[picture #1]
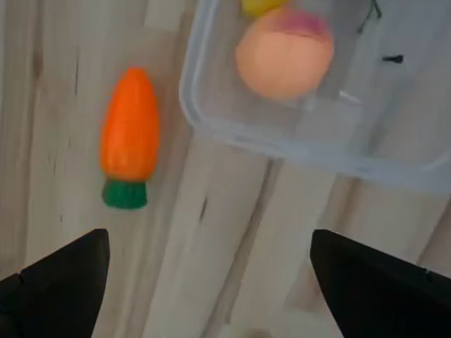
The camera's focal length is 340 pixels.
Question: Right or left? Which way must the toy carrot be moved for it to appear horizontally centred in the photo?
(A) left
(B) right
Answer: (B)

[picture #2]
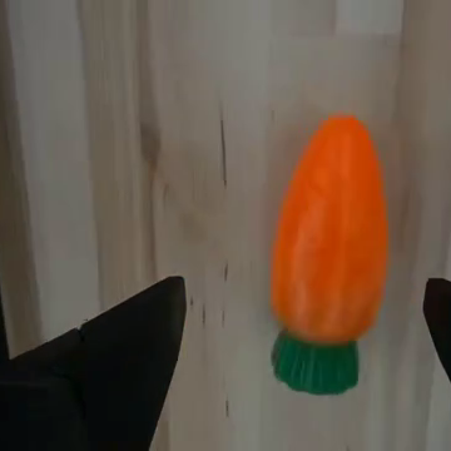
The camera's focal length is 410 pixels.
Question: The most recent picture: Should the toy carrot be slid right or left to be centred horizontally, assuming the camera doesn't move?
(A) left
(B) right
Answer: (A)

